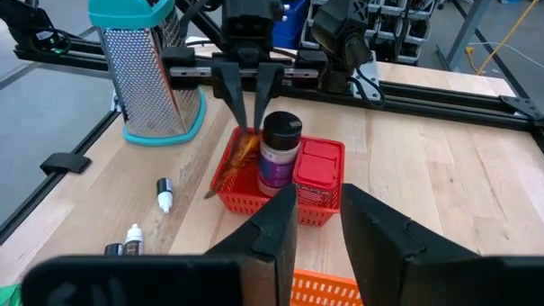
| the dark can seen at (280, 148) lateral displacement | left by 0.020 metres |
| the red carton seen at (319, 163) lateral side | right |
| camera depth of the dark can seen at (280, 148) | 0.318 metres |
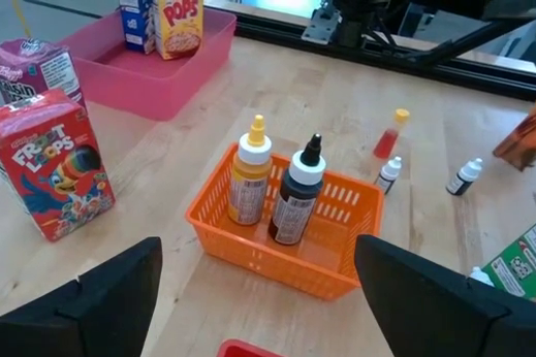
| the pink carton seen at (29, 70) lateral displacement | left by 0.194 metres |
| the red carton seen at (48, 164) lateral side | left |
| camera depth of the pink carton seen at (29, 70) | 0.309 metres |
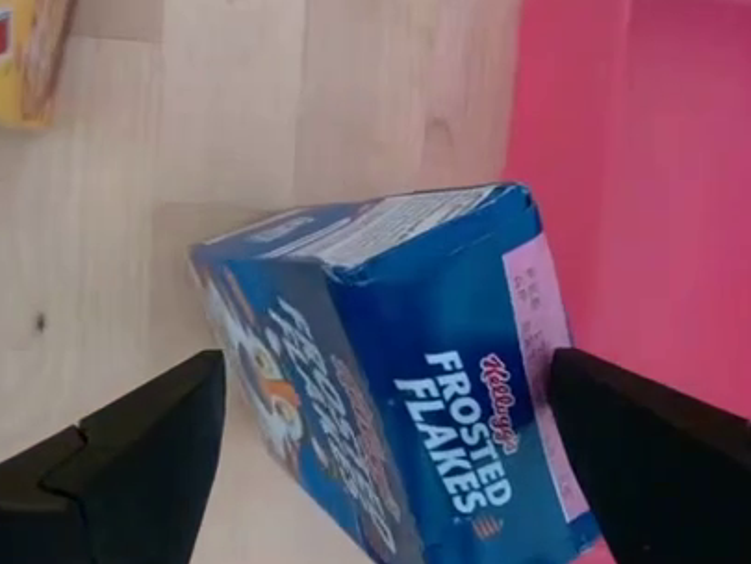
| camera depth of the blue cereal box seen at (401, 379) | 0.095 metres |
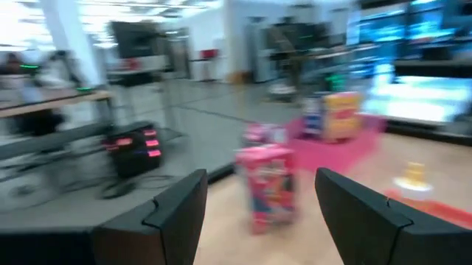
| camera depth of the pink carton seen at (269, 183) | 0.337 metres |
